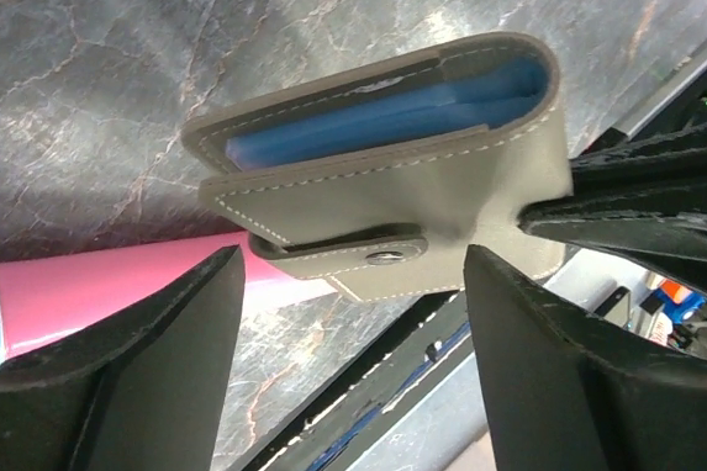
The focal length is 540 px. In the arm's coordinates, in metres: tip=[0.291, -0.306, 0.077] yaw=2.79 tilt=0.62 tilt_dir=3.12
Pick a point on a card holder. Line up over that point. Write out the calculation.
Card holder: pixel (364, 218)
Where the gripper would land: (353, 253)
Offset right in the picture ~ -0.004 m
Offset up in the picture ~ 0.024 m
Picture right, in the arm's axes = (cos(yaw), sin(yaw)) = (cos(2.79), sin(2.79)) = (-0.939, 0.344)
Picture up, in the arm's axes = (-sin(yaw), cos(yaw)) = (-0.344, -0.939)
Move = offset right * picture right + offset up * picture up = -0.004 * (-0.939, 0.344) + 0.024 * (-0.344, -0.939) = (-0.004, -0.024) m
Target = tip + move = (0.291, -0.306) + (-0.004, -0.024) = (0.287, -0.330) m
Length of the move = sqrt((-0.004)**2 + (-0.024)**2) = 0.024 m
Already lined up (within 0.02 m)? 0.024 >= 0.02, so no
